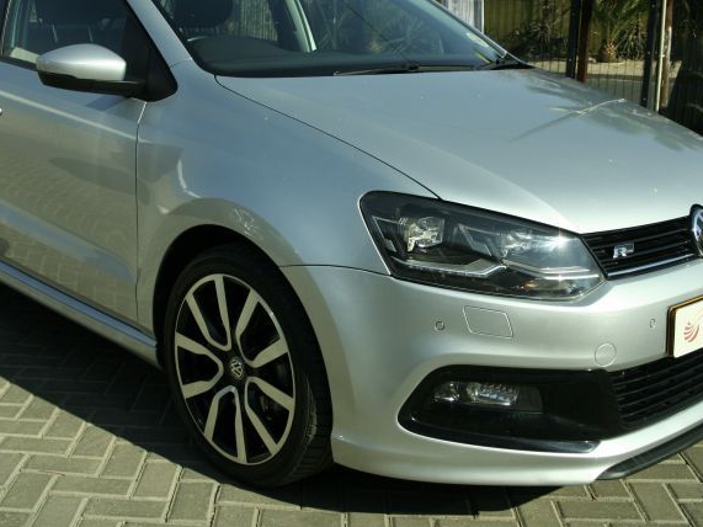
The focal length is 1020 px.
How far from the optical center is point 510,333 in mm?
2662

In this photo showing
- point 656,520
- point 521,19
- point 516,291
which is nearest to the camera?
point 516,291

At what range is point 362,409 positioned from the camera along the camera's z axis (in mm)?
2808

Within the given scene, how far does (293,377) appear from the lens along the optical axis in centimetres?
294

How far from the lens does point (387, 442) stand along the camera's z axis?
9.28ft

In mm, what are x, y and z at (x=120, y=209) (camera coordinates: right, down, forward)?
(-787, -182, 3451)

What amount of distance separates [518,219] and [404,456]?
722 mm

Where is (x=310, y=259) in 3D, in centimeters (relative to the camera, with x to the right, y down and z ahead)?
(-11, -1, 278)

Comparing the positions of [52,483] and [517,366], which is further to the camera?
[52,483]

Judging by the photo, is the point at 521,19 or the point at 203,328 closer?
the point at 203,328

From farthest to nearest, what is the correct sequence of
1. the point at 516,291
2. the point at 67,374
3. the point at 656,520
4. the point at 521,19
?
the point at 521,19 → the point at 67,374 → the point at 656,520 → the point at 516,291

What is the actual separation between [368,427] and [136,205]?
3.72 feet

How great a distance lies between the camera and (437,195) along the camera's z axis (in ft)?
8.93

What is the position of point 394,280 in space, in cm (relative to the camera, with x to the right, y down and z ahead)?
(11, 4, 267)

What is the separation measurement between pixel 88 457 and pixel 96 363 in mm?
919

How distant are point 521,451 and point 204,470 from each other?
1.14m

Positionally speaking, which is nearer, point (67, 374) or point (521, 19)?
point (67, 374)

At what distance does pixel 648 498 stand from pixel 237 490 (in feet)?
4.29

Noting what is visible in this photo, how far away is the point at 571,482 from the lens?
2.81m

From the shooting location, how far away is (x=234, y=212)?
2985mm

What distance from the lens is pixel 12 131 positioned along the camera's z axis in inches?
157

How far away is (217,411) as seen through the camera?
10.7ft

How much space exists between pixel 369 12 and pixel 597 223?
5.68 feet
